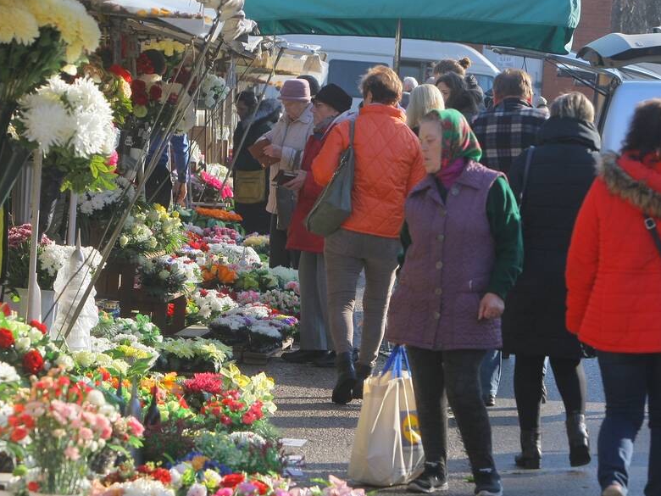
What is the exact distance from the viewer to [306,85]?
1966cm

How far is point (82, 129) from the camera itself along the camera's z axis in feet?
36.1

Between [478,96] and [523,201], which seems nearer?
[523,201]

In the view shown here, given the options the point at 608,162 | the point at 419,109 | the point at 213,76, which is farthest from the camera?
the point at 213,76

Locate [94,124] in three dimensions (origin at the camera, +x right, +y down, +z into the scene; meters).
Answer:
(-1.04, -0.55, 11.10)

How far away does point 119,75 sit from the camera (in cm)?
1537

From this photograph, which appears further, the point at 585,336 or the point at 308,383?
the point at 308,383

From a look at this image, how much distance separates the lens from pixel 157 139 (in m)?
20.2

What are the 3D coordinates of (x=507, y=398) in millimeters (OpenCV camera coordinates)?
(1156, 987, 16465)

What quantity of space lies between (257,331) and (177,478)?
7832mm

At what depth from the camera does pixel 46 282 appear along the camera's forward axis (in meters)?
14.1

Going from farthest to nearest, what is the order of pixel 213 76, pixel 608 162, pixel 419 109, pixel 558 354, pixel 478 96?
pixel 213 76, pixel 478 96, pixel 419 109, pixel 558 354, pixel 608 162

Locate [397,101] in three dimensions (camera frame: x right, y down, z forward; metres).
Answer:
(0.39, -0.87, 14.89)

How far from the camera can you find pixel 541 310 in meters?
12.4

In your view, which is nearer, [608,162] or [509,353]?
[608,162]

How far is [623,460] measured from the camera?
32.7 ft

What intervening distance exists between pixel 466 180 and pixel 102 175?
1787 millimetres

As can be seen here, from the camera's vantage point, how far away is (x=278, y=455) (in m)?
11.4

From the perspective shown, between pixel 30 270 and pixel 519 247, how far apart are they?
2648mm

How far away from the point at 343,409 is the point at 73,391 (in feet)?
22.5

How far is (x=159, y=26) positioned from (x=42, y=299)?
7.36 ft

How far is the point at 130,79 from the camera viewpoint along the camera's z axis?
54.4ft

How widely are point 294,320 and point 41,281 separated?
561 centimetres
